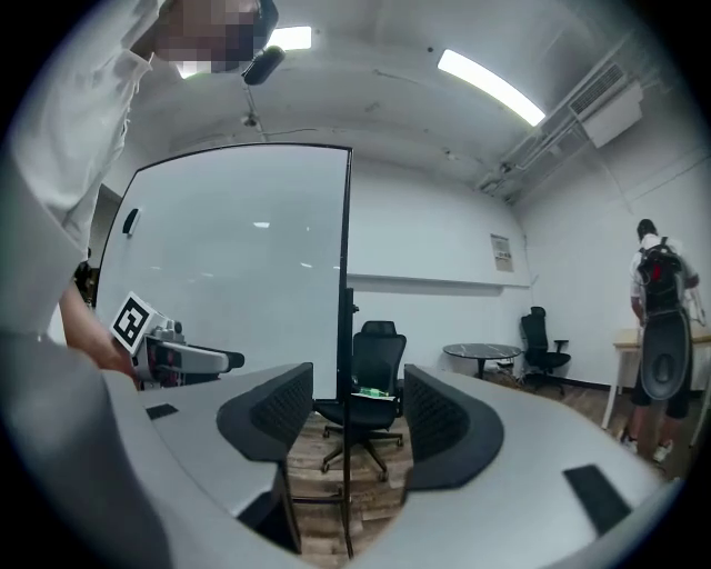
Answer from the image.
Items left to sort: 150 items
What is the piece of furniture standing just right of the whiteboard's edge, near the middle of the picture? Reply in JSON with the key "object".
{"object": "black office chair"}
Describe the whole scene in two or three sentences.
This is a white-walled room with a wood-look floor and bright ceiling lights, seen through a wide round lens with two gripper jaws in front. A person in a white top is close by on the left, and another person wearing a backpack stands at a table on the right. A large whiteboard, dark office chairs and a small round table are also in the room.
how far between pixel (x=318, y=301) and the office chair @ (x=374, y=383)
Around 1.269 m, point to point.
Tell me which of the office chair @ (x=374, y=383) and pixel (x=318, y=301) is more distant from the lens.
the office chair @ (x=374, y=383)
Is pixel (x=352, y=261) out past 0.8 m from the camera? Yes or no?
yes
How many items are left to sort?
150 items
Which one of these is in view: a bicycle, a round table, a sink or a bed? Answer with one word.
Table
